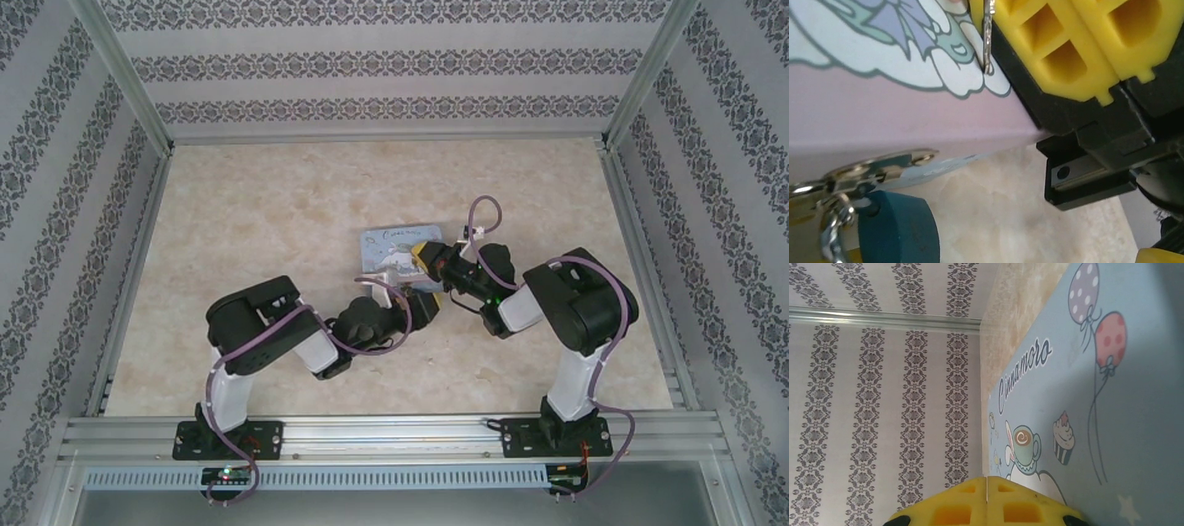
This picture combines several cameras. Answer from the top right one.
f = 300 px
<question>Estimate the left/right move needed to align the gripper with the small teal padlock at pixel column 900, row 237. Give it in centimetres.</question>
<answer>3cm left, roughly.</answer>
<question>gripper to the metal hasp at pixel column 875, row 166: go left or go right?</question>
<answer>Pretty sure it's left.</answer>
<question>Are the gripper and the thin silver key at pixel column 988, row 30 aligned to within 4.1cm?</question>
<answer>No</answer>
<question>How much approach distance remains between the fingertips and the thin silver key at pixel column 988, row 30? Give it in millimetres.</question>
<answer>Something like 12mm.</answer>
